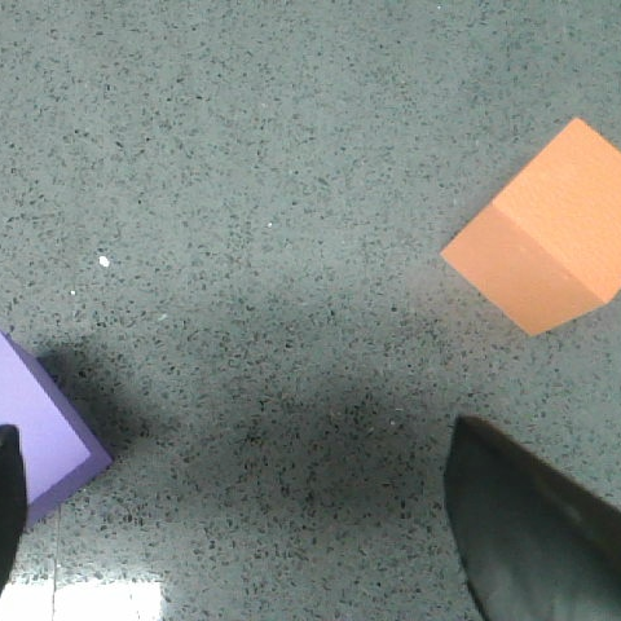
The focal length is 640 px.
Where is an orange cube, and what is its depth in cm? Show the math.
Position in the image: (564, 236)
Opposite edges: (510, 181), (620, 289)
Size in the image = √((620 - 510)² + (289 - 181)²) = 154 px
Real size ≈ 6.0 cm
Depth = focal length · real size / size in the image = 640 · 6.0 / 154 = 24.9 cm
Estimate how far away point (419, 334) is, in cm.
30.9
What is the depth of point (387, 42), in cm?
35.6
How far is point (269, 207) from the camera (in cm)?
32.2
